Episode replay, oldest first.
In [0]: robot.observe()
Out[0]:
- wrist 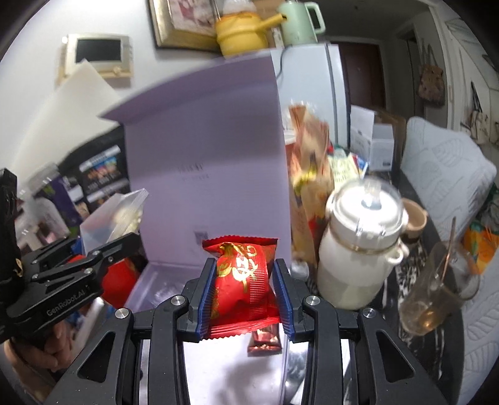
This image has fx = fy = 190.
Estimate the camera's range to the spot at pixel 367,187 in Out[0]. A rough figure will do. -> 163 mm
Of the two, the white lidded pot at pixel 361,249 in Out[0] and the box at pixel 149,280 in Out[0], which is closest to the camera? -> the white lidded pot
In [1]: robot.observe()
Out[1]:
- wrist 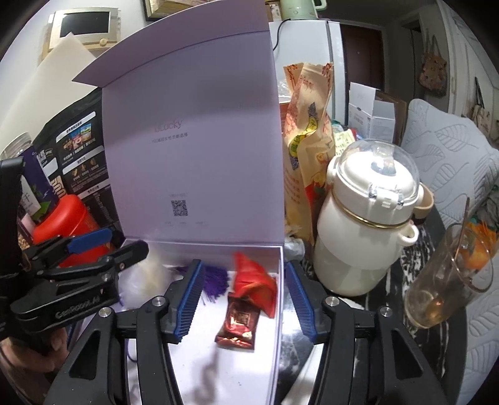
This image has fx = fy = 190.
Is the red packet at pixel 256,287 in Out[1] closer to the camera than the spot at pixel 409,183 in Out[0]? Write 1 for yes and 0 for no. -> 1
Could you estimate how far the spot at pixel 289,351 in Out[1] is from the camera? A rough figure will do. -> 159 mm
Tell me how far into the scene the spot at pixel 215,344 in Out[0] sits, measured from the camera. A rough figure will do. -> 208 mm
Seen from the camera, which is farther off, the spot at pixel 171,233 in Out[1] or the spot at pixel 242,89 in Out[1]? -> the spot at pixel 171,233 in Out[1]
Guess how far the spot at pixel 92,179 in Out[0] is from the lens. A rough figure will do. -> 235 mm
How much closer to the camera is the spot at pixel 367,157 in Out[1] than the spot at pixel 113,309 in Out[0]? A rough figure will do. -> 72 mm
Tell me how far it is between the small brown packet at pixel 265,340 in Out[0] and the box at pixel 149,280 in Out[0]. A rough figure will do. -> 198 mm
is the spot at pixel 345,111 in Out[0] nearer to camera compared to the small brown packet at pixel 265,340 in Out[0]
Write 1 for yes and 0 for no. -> 0
